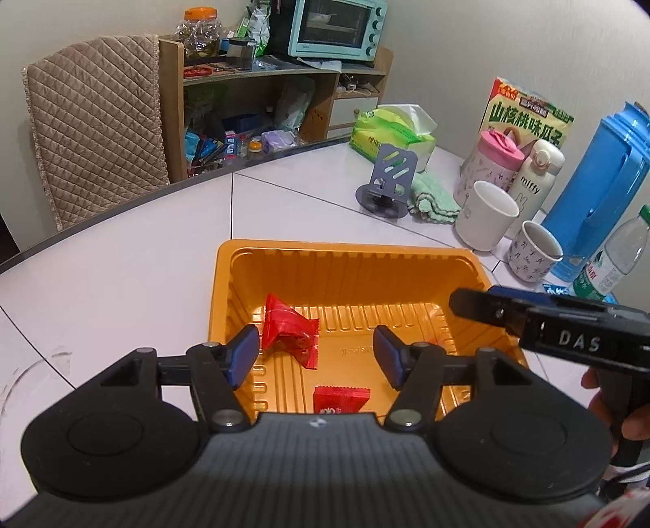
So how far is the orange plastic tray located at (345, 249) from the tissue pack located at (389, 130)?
~33.2 cm.
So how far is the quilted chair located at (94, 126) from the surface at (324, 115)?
~84.4 cm.
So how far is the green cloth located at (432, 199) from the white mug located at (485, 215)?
~8.9 cm.
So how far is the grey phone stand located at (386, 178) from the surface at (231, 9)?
~102.0 cm.
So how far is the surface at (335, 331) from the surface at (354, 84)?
~118.4 cm.
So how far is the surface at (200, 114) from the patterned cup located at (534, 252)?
~120.3 cm.
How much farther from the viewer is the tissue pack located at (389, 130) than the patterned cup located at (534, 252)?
~14.7 cm.
